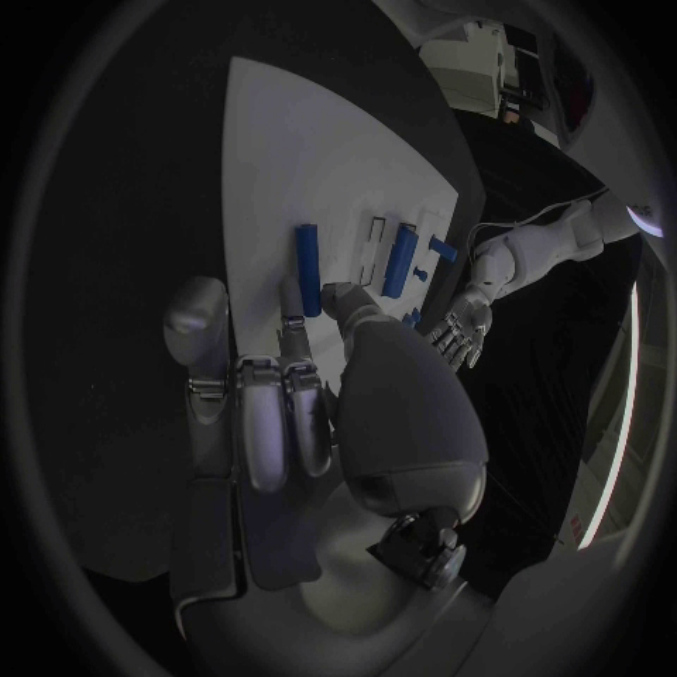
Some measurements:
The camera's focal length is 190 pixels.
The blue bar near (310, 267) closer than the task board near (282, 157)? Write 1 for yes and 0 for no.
0
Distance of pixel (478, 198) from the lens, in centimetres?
40.2
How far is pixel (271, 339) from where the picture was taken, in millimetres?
151
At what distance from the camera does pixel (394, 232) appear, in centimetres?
17.1
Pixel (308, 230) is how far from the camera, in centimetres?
11.2
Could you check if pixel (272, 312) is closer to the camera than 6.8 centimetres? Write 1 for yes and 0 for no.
0
